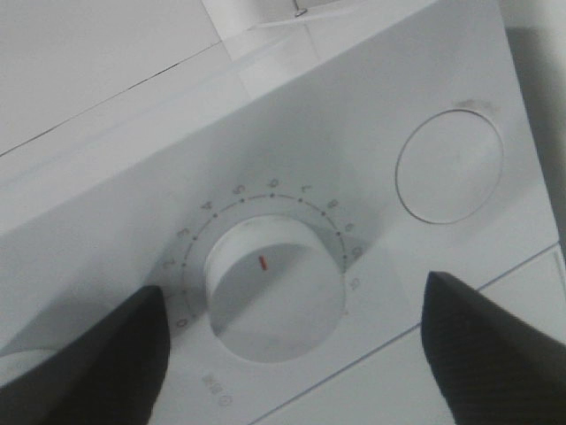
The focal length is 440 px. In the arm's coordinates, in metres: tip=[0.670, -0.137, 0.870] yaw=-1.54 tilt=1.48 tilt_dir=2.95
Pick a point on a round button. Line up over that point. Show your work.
Round button: pixel (451, 159)
Spot straight below the gripper: (304, 303)
Error right in the picture ~ -0.019 m (as if seen from straight overhead; perspective puts the point's pixel right of the landing spot)
Error up in the picture ~ -0.014 m (as if seen from straight overhead; perspective puts the point's pixel above the landing spot)
Picture right, in the arm's axes = (cos(yaw), sin(yaw)) = (cos(-1.54), sin(-1.54)) = (0.031, -1.000)
Picture up, in the arm's axes = (-sin(yaw), cos(yaw)) = (1.000, 0.031)
Move = error right * picture right + error up * picture up = -0.019 * (0.031, -1.000) + (-0.014) * (1.000, 0.031) = (-0.015, 0.019) m
Goal = tip + move = (0.670, -0.137) + (-0.015, 0.019) = (0.655, -0.118) m
Length of the move = sqrt((-0.015)**2 + 0.019**2) = 0.024 m
Lined up before the move (within 0.02 m)? 0.024 >= 0.02, so no
